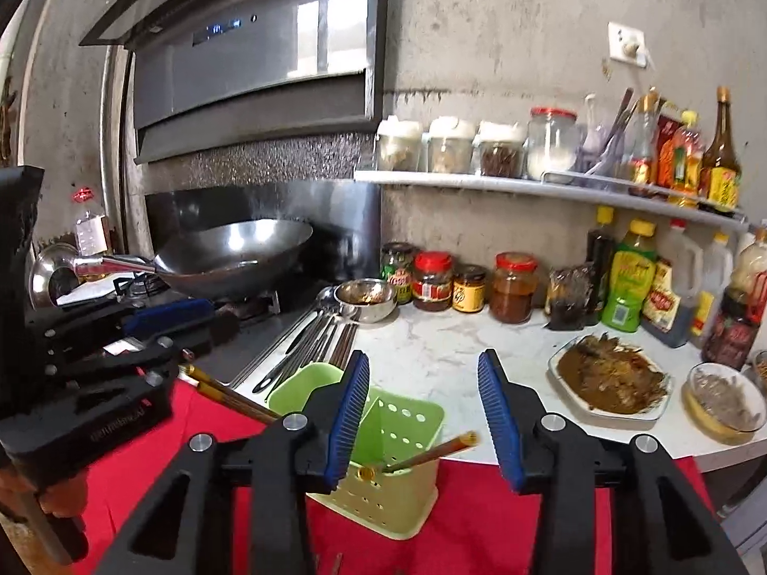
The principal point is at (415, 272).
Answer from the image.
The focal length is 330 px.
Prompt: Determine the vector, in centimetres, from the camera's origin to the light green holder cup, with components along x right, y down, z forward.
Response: (-2.2, 14.2, 29.0)

